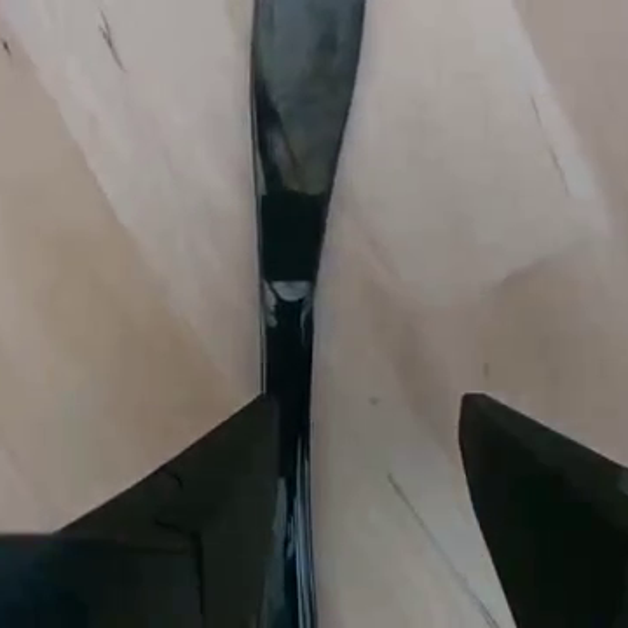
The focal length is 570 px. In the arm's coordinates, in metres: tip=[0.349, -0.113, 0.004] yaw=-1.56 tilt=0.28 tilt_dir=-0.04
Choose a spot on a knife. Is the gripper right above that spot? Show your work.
Knife: pixel (290, 208)
Where the gripper would land: (363, 404)
Offset right in the picture ≈ -0.015 m
Offset up in the picture ≈ 0.040 m
Picture right, in the arm's axes = (cos(yaw), sin(yaw)) = (cos(-1.56), sin(-1.56)) = (0.011, -1.000)
Picture up, in the arm's axes = (-sin(yaw), cos(yaw)) = (1.000, 0.011)
Move = offset right × picture right + offset up × picture up = -0.015 × (0.011, -1.000) + 0.040 × (1.000, 0.011) = (0.040, 0.015) m
New position = tip + move = (0.349, -0.113) + (0.040, 0.015) = (0.389, -0.098) m
Length of the move = √(0.040² + 0.015²) = 0.043 m
Lined up (within 0.02 m)? 0.043 ≥ 0.02, so no
